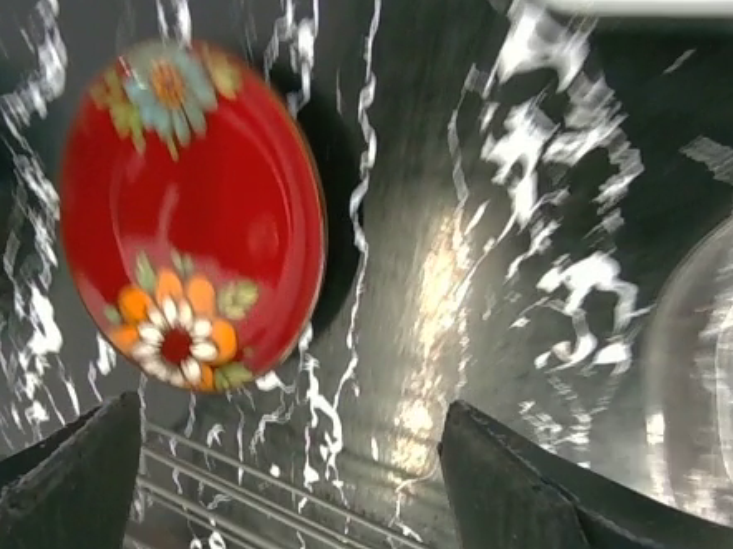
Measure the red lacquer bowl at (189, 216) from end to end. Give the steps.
Actual span ≈ 15.7 cm
Opposite edges: (194, 42), (194, 388)
Apparent span = 388 - 42 = 346 px
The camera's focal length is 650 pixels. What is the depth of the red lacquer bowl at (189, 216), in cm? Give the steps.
Distance = focal length · actual span / apparent span = 650 · 15.7 / 346 = 29.5 cm
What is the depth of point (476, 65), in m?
0.233
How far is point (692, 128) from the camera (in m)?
0.204
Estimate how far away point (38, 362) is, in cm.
40.6
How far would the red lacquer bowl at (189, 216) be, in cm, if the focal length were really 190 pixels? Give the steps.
Distance = focal length · actual span / apparent span = 190 · 15.7 / 346 = 8.6 cm
